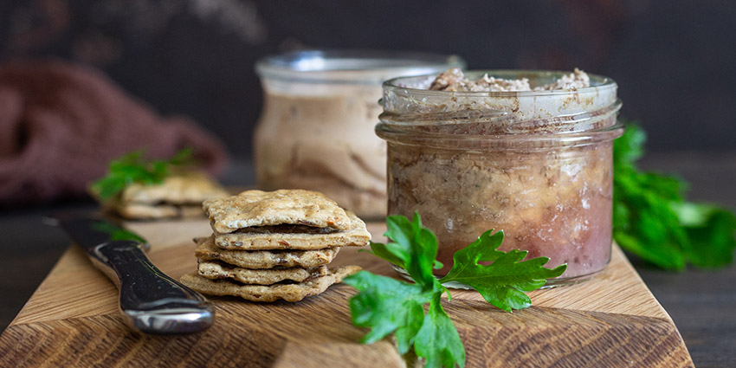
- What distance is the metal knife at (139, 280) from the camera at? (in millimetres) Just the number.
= 392
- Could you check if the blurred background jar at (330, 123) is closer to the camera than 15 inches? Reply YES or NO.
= NO
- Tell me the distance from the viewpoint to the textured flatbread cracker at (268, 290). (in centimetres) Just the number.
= 39.1
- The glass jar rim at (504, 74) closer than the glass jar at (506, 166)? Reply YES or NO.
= NO
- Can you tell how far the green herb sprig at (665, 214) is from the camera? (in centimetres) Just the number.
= 52.2
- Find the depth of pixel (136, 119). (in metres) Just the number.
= 0.675
